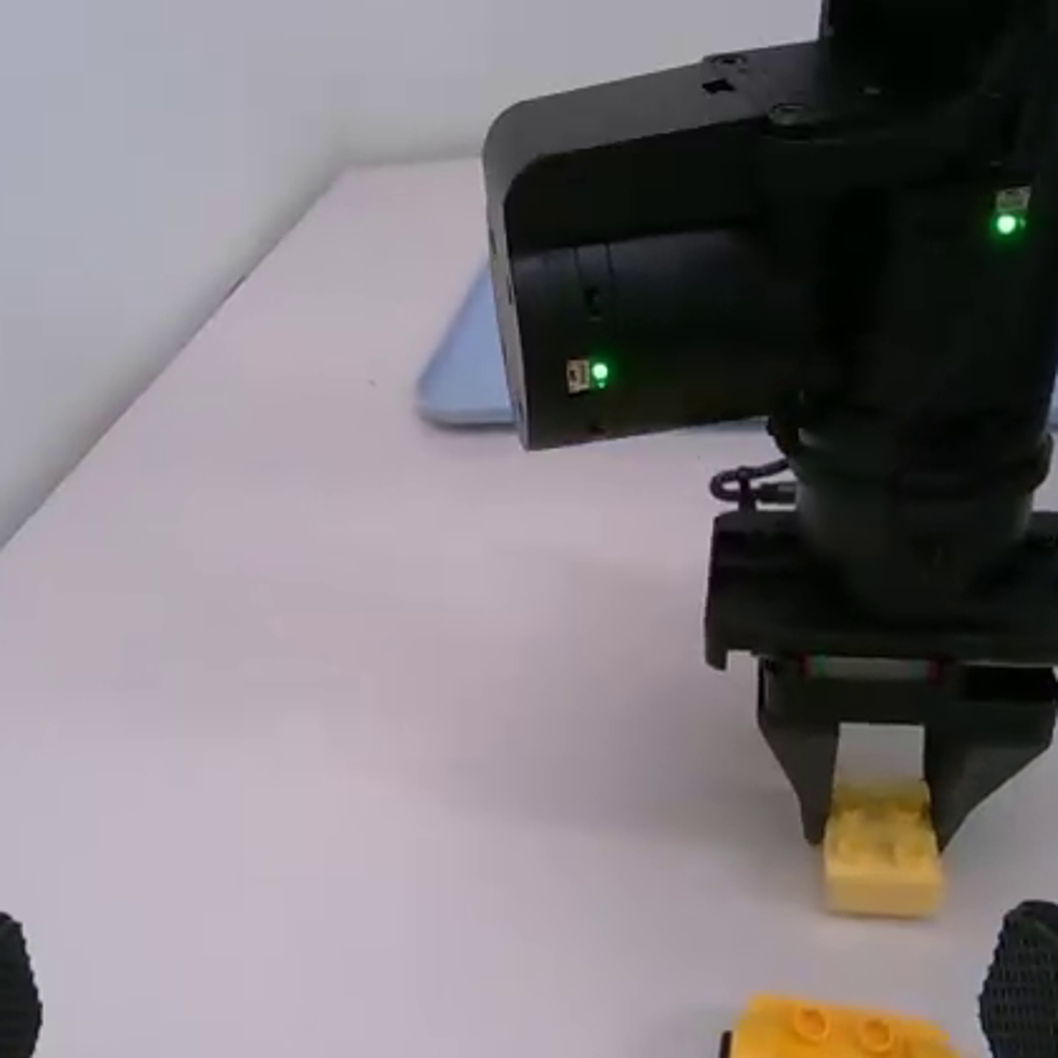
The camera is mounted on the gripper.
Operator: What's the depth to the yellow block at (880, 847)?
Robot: 294 mm
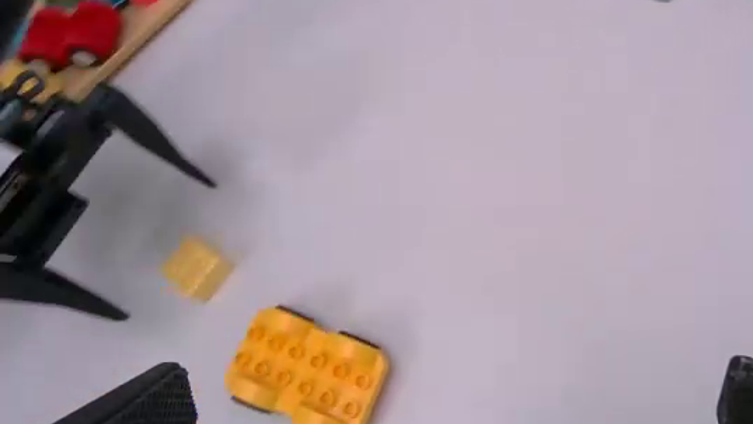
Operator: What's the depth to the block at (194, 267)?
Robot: 378 mm
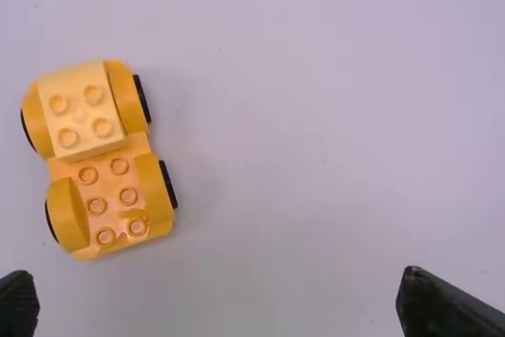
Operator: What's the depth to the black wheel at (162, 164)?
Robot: 189 mm
